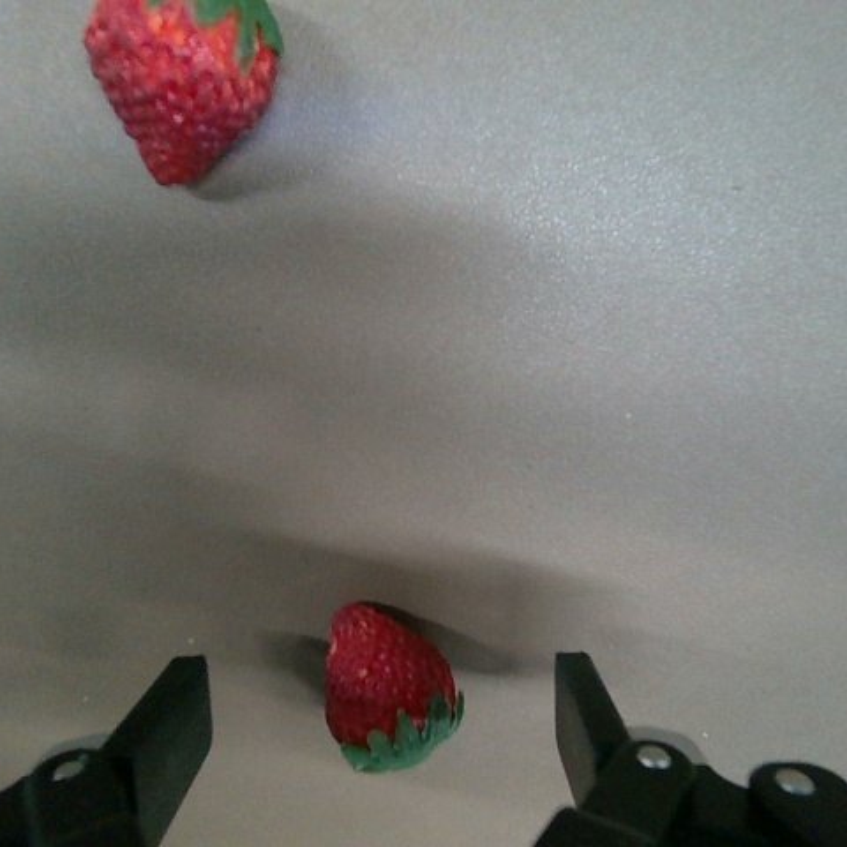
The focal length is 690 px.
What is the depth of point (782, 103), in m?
0.136
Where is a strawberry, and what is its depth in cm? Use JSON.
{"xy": [186, 69], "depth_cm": 11.4}
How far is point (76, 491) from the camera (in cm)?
15.6
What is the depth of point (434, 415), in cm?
15.3
